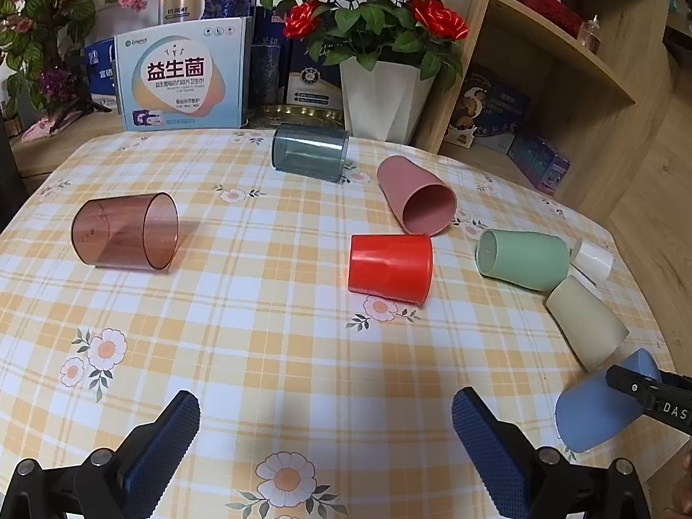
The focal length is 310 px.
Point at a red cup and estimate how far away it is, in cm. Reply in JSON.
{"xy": [386, 265], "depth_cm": 24.8}
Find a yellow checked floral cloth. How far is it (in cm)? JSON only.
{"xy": [327, 471], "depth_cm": 18.8}
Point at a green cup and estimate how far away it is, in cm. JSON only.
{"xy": [533, 260], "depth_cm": 29.1}
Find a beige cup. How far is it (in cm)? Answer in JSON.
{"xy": [587, 308], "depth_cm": 25.8}
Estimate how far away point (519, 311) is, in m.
0.308
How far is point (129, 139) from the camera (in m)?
0.436
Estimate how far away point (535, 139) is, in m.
0.604
